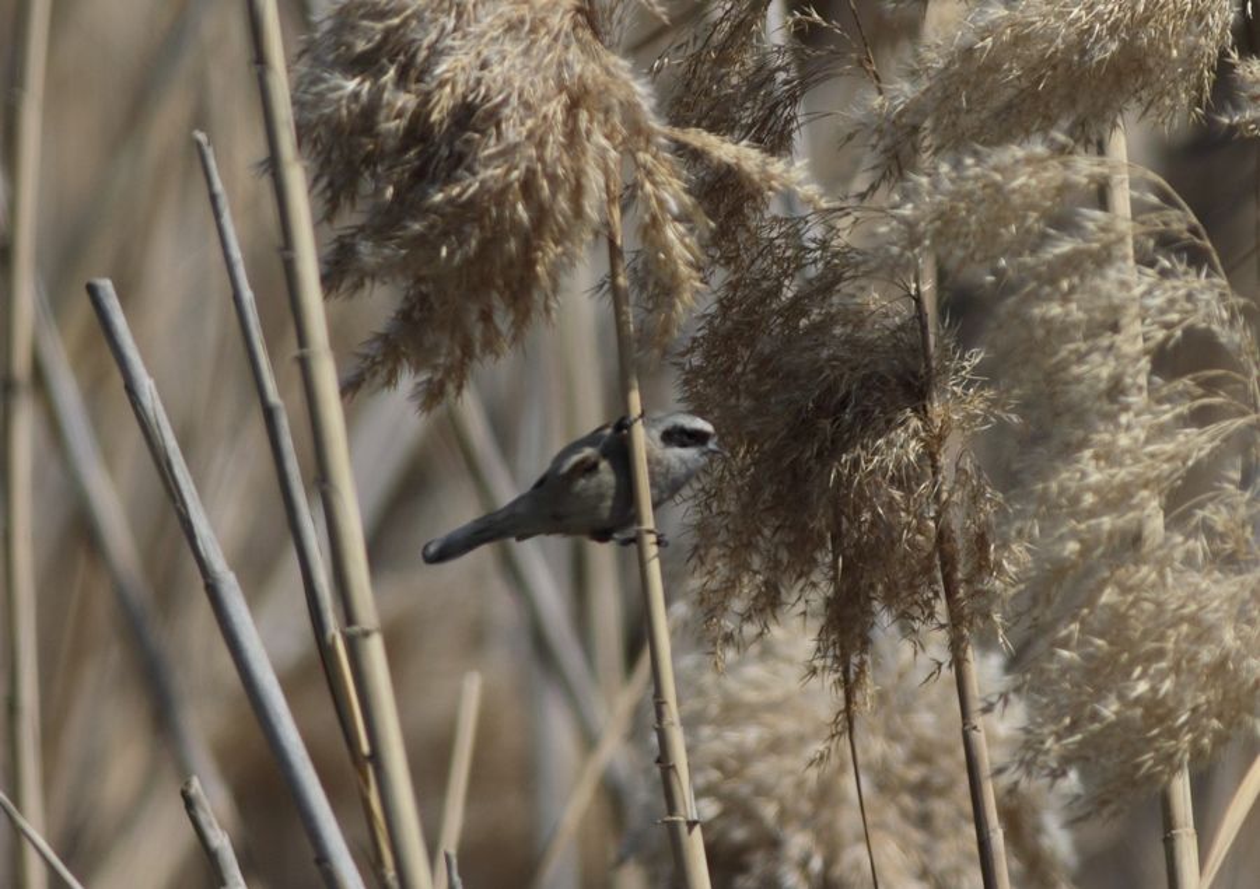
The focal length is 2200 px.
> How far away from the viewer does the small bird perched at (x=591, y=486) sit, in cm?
81.8 cm
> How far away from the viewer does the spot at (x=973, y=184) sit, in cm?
59.0 cm
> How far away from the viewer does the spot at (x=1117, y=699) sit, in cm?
60.1 cm
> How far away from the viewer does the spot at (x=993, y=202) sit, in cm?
59.1 cm
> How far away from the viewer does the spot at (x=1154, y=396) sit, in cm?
61.7 cm
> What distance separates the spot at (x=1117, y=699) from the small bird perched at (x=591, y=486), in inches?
10.5 in
